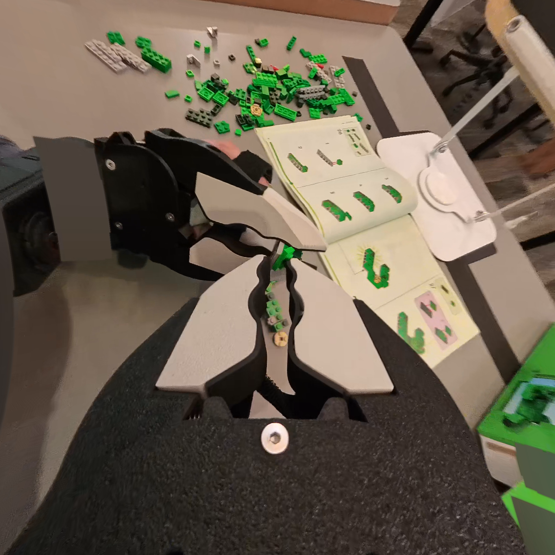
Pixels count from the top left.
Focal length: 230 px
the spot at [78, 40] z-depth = 28.7 centimeters
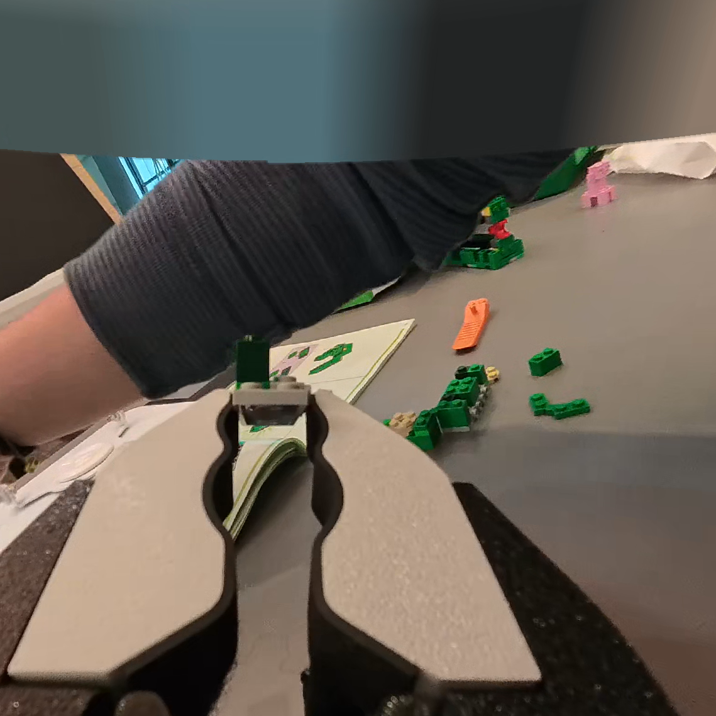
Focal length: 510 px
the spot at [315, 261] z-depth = 23.3 centimeters
